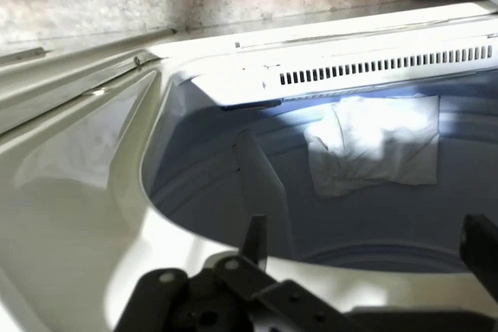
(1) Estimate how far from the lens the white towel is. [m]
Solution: 0.749 m
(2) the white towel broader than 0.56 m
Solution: No
